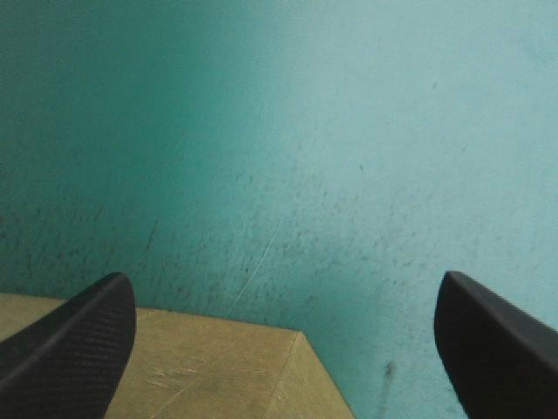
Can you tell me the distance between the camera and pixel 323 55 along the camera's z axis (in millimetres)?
352

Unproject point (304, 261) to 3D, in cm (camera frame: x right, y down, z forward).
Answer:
(2.0, 5.3, 31.4)

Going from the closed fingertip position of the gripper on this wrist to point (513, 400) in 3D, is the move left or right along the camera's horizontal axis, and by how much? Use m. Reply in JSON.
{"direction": "right", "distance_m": 0.045}

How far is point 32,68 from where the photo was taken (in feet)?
1.236

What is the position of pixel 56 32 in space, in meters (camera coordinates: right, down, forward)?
(-0.196, -0.138, 0.384)

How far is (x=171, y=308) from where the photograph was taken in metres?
0.317

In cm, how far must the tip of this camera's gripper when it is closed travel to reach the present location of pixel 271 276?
19.5

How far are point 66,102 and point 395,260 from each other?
0.967 ft

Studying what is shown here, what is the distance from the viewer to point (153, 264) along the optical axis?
0.326 m

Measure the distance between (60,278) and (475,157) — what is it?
0.324 meters

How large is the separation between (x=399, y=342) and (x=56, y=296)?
0.254 meters

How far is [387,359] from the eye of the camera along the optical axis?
0.294 metres

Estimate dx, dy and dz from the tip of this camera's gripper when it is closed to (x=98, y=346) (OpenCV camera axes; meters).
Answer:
(-0.043, 0.004, -0.022)

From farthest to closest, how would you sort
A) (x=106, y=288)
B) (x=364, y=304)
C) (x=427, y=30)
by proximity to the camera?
(x=427, y=30) → (x=364, y=304) → (x=106, y=288)

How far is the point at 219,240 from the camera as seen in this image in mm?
325

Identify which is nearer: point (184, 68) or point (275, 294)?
point (275, 294)

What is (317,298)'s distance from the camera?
0.307m

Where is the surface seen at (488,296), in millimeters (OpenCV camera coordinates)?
(50, 25, 102)

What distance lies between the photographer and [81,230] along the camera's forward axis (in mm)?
338

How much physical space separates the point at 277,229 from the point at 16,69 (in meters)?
0.270

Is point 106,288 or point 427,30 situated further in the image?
point 427,30

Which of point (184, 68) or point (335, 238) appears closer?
point (335, 238)

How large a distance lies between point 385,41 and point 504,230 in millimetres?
170

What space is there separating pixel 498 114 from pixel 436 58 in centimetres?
6.4

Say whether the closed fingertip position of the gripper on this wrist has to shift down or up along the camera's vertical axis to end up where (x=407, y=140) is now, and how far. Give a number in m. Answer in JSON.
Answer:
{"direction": "up", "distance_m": 0.069}

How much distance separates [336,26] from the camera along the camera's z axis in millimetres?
357

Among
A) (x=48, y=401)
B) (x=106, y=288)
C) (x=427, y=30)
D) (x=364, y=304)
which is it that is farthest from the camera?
(x=427, y=30)
